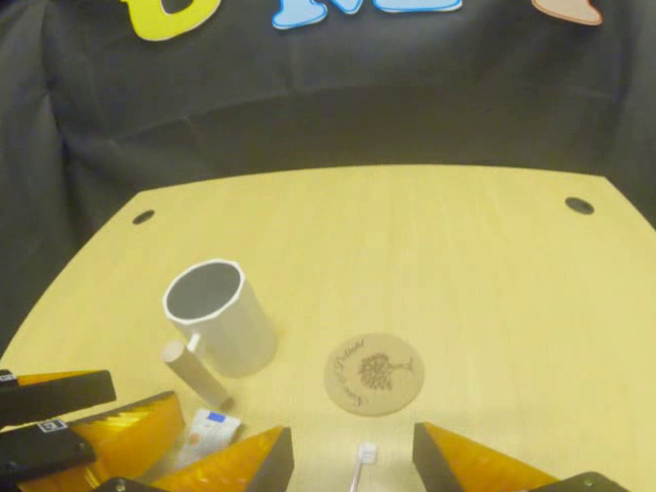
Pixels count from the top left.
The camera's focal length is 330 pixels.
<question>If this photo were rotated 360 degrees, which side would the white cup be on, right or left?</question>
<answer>left</answer>
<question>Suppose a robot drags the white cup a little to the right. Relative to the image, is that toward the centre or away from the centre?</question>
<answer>toward the centre</answer>
